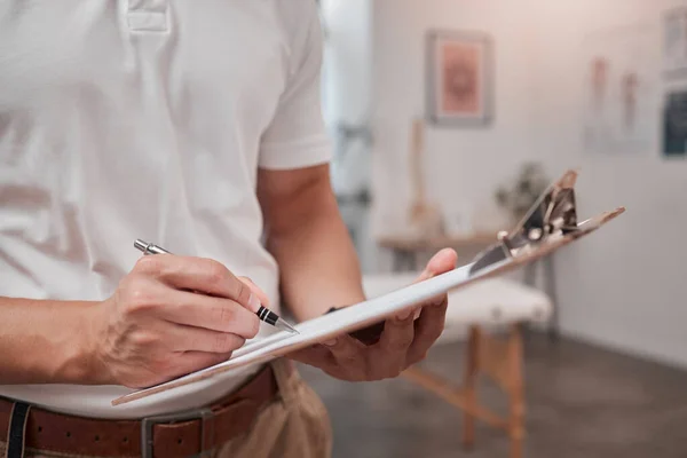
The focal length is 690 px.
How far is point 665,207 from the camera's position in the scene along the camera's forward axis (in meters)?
3.93

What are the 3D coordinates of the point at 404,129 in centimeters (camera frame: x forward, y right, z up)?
(448, 40, 64)

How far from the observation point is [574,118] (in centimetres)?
458

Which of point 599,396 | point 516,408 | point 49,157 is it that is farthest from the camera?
point 599,396

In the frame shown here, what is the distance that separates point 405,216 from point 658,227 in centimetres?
150

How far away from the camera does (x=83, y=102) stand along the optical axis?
24.7 inches

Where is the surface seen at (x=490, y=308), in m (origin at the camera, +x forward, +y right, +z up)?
(2.43, 0.52, -0.28)

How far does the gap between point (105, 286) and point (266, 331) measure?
0.21 m

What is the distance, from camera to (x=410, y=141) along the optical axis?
177 inches

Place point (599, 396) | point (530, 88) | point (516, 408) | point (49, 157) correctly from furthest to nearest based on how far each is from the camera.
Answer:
1. point (530, 88)
2. point (599, 396)
3. point (516, 408)
4. point (49, 157)

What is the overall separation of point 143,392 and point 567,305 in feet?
14.7

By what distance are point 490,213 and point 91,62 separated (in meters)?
4.26

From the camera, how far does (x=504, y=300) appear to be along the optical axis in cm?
248

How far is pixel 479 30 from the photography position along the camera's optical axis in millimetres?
4621

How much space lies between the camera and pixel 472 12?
4578 millimetres

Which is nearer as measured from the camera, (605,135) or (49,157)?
(49,157)

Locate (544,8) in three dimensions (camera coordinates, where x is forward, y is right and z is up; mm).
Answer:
(4742, 1378, 1512)

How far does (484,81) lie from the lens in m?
4.68

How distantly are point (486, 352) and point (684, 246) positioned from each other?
186 centimetres

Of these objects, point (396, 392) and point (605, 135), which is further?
point (605, 135)

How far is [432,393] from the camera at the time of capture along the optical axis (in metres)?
3.46

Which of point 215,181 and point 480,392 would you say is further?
point 480,392

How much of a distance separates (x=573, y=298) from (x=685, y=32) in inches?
69.9
